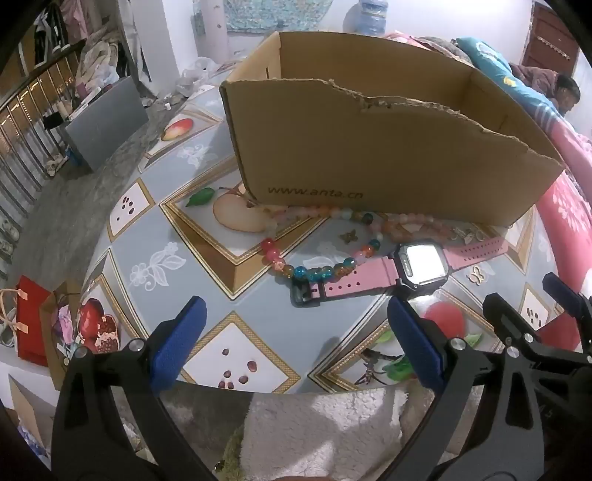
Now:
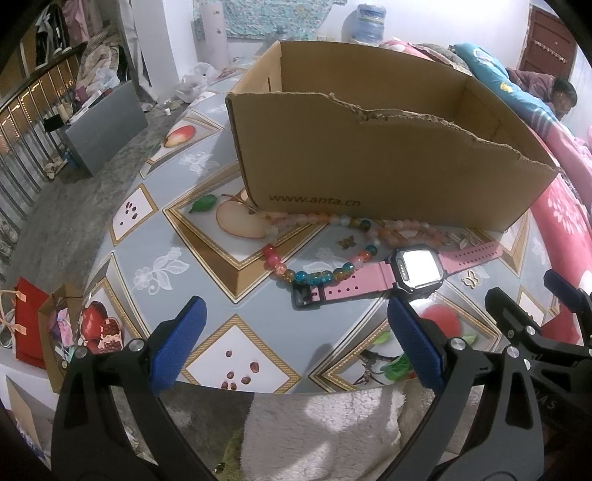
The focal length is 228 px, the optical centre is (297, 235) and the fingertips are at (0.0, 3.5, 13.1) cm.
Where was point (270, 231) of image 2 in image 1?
[270, 224]
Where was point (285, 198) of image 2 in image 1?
[284, 191]
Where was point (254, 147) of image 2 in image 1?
[252, 135]
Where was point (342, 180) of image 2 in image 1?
[344, 170]
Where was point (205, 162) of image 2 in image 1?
[203, 155]
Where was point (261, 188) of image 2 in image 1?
[259, 179]
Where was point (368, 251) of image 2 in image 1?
[371, 245]
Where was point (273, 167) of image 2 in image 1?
[272, 156]
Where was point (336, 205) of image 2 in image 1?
[337, 197]
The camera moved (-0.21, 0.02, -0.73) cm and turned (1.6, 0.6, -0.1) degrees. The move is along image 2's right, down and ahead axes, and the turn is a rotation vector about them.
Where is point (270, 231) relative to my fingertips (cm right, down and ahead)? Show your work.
Match in image 1: (270, 224)
Lens distortion: small
Corrected for the turn = (270, 224) rotated by (-1.6, -0.6, 0.1) degrees = (268, 230)
Disparity in x = 268 − 270 = -2 px, too small to triangulate
Depth by eye ≈ 19.8 cm
Right of the camera = (x − centre x) × depth ÷ focal length = (270 − 297) × 19.8 ÷ 228 = -2.3 cm
Down from the camera = (y − centre y) × depth ÷ focal length = (231 − 235) × 19.8 ÷ 228 = -0.3 cm
From the fingertips = (right, down, depth) − fingertips = (-2.3, -0.3, 19.8) − (0.0, 3.5, 13.1) = (-2.3, -3.8, 6.7) cm
Would the fingertips close on that exact spot? no
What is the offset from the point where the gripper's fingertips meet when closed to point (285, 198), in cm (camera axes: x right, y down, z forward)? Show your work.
Match in image 1: (284, 191)
Lens distortion: small
Corrected for the turn = (284, 191) rotated by (-1.6, -0.6, 0.1) degrees = (282, 198)
Disparity in x = 282 − 285 = -3 px, too small to triangulate
Depth by eye ≈ 19.1 cm
Right of the camera = (x − centre x) × depth ÷ focal length = (285 − 297) × 19.1 ÷ 228 = -1.0 cm
Down from the camera = (y − centre y) × depth ÷ focal length = (198 − 235) × 19.1 ÷ 228 = -3.1 cm
From the fingertips = (right, down, depth) − fingertips = (-1.0, -3.1, 19.1) − (0.0, 3.5, 13.1) = (-1.0, -6.6, 6.0) cm
Would the fingertips close on that exact spot? no
